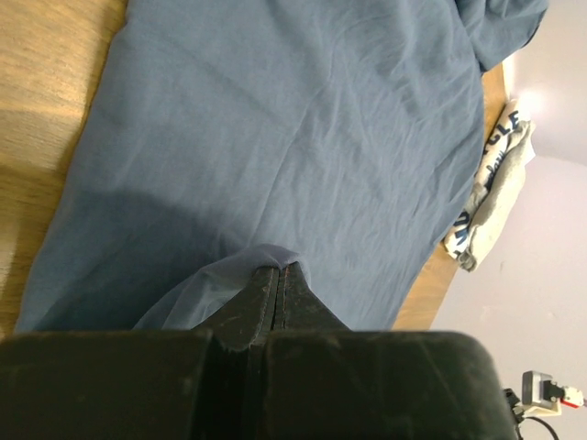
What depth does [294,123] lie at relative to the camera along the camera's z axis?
0.214 meters

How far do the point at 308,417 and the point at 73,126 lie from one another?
137mm

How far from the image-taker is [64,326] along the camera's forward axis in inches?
5.99

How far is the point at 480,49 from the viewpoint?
0.348 metres

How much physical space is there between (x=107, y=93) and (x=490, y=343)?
33.90 inches

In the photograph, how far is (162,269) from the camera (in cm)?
18.0

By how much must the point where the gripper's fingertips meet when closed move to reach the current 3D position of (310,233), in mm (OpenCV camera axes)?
(17, -10, 123)

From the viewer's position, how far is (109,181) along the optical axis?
0.144 meters

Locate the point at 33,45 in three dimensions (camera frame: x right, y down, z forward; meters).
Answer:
(-0.082, -0.056, 0.111)

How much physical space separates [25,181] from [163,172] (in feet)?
0.170

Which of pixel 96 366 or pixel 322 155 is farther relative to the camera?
pixel 322 155

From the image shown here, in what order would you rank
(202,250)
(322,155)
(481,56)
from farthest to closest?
1. (481,56)
2. (322,155)
3. (202,250)

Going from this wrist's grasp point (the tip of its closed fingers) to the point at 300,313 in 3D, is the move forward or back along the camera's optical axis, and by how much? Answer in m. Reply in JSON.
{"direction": "back", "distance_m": 0.063}

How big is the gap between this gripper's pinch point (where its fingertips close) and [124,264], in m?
0.074

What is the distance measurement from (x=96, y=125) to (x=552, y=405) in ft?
1.761

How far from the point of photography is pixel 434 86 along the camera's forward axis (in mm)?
337

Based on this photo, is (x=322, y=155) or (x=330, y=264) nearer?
(x=322, y=155)

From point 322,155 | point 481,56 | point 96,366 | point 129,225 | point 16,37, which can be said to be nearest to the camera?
point 96,366

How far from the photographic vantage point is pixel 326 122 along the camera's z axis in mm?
237

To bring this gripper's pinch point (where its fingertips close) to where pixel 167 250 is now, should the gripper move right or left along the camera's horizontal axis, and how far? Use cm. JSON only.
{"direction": "left", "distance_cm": 5.8}

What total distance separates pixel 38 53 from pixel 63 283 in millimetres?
86

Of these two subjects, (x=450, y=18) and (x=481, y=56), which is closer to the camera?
(x=450, y=18)

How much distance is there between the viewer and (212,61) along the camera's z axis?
0.159m

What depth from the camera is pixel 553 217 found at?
0.752m

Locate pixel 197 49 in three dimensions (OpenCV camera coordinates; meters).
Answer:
(-0.042, -0.075, 0.152)

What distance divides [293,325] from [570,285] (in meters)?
0.851

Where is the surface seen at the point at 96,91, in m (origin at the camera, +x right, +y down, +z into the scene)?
(-0.072, -0.049, 0.129)
